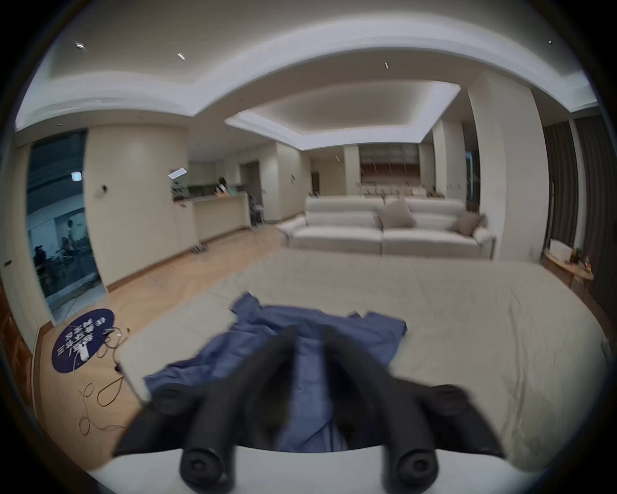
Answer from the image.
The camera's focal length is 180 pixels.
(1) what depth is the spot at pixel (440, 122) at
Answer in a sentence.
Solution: I'd say 2.44 meters.
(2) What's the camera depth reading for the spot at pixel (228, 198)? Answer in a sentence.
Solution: It's roughly 3.88 meters from the lens.
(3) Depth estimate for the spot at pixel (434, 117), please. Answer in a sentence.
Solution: It's roughly 2.41 meters from the lens.
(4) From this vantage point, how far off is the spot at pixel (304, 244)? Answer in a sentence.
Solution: It's about 2.24 meters away.
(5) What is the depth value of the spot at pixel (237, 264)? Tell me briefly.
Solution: 2.32 meters or so.
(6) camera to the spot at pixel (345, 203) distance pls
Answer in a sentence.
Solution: The spot at pixel (345, 203) sits about 2.49 meters away.
